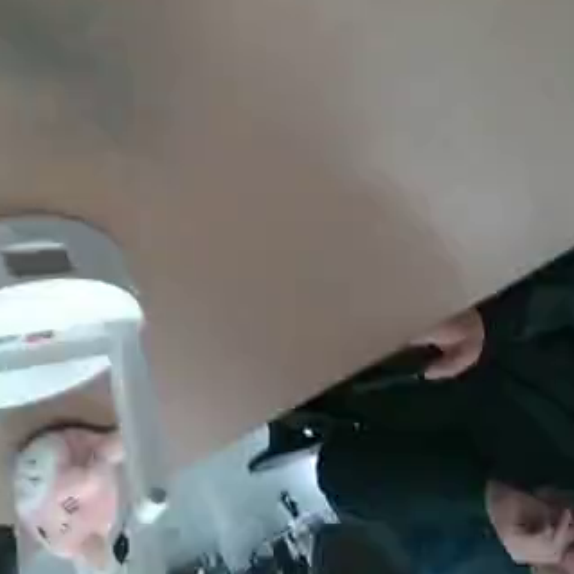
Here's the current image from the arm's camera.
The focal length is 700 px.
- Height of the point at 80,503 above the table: 0.06 metres
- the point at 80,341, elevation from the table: 0.04 metres
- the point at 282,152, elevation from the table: 0.00 metres
